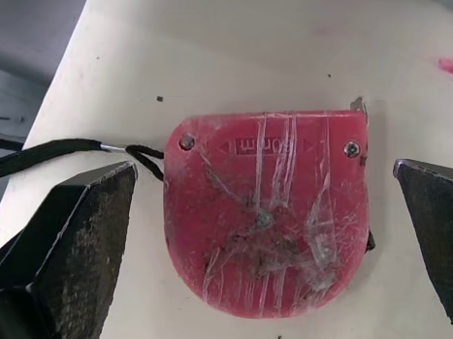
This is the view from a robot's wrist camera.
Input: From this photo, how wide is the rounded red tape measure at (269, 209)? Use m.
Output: 0.052 m
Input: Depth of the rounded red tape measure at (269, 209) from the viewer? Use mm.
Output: 95 mm
